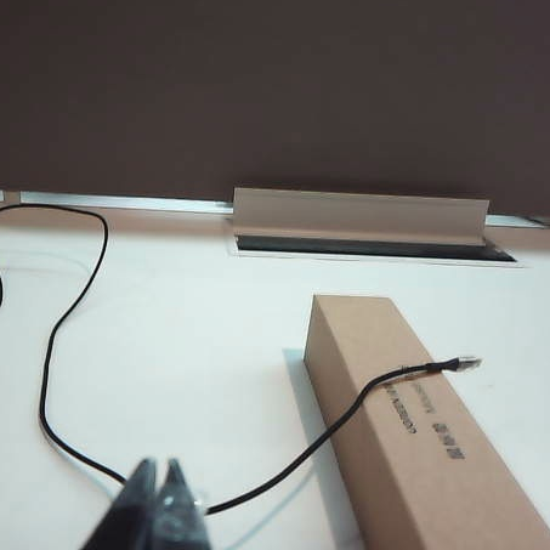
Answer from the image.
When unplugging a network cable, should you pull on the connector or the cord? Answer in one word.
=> Connector
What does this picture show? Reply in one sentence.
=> A dark gripper is at a black cable that runs across a white desk and over a long brown cardboard box, with a dark panel behind.
Robot self-check: advance 9.1 cm in gripper direction; still short of the cardboard box at pixel (423, 442)? (yes/no)
=> yes
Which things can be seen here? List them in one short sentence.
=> There is a black cable with a clear plug, a cardboard box, a white desk, an open desk flap, a dark panel and gripper tips.
Can you see if the cardboard box at pixel (423, 442) is left of the fingertips? (yes/no)
=> no
